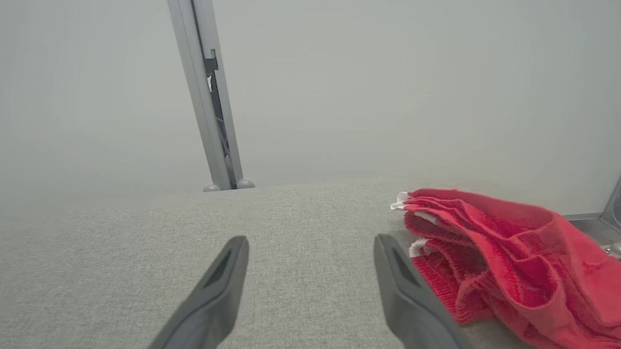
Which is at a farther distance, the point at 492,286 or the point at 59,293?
the point at 59,293

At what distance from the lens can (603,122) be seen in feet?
2.345

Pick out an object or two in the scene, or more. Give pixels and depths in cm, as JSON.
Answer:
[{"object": "garment", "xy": [527, 269], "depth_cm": 14.9}]

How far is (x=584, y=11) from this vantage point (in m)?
0.616

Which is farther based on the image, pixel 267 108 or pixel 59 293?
pixel 267 108

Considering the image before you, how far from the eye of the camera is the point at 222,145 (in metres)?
0.680

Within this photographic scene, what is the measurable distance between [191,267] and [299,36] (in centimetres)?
48.8

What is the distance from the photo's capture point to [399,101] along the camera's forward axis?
662mm

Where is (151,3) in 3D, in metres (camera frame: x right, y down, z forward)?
(-0.269, -0.287, 0.556)

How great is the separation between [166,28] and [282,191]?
1.303 ft

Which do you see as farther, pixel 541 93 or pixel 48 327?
pixel 541 93

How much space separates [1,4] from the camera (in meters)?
0.525

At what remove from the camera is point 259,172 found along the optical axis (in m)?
0.708

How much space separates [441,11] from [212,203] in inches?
21.05

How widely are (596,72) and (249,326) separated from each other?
0.854 metres

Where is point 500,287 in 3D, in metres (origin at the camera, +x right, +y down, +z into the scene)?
(0.091, 0.054, 0.143)

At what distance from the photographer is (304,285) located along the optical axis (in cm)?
22.1

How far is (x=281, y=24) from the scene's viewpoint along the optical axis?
59.0 centimetres
